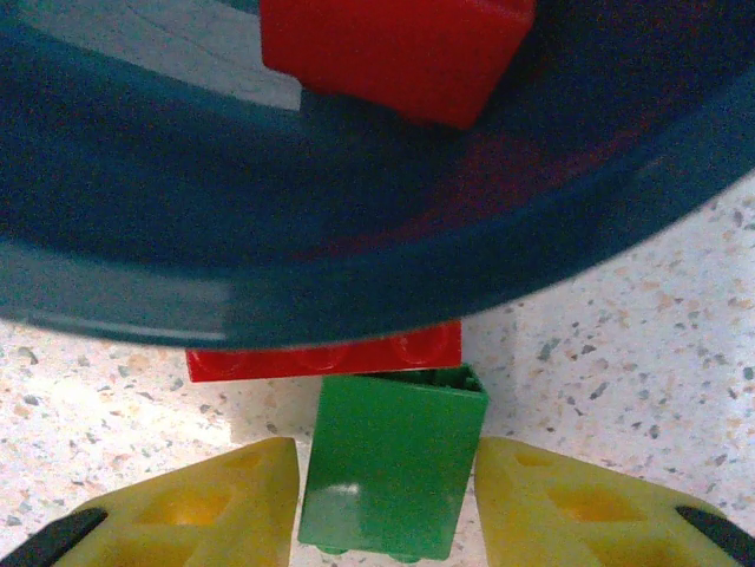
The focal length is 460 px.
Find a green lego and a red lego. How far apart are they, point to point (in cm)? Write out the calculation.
Green lego: pixel (396, 434), depth ≈ 8.8 cm
Red lego: pixel (433, 347), depth ≈ 7.6 cm
Difference in the image plane ≈ 1.9 cm
Depth difference = 8.8 - 7.6 = 1.2 cm
Total distance = √(difference in the image plane² + depth difference²) = √(1.9² + 1.2²) = 2.2 cm
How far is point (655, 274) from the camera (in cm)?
9.8
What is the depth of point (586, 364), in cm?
10.2
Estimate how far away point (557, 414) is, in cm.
10.5
